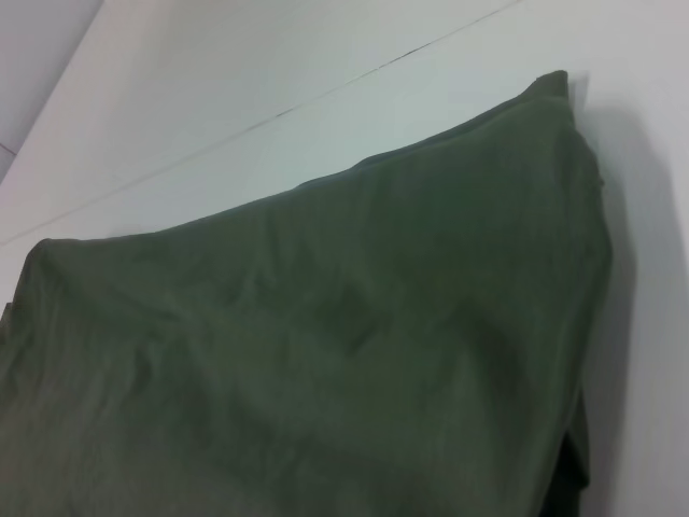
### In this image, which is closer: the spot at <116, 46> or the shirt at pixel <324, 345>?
The shirt at pixel <324, 345>, it seems.

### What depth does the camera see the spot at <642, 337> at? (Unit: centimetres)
About 23 cm.

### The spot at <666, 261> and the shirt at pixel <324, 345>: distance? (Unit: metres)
Looks like 0.16 m.

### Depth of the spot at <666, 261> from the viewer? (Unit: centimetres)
24 cm, roughly.

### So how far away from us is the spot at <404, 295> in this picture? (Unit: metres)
Looks like 0.30 m.

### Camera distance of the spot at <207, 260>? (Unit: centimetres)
44 cm or so.

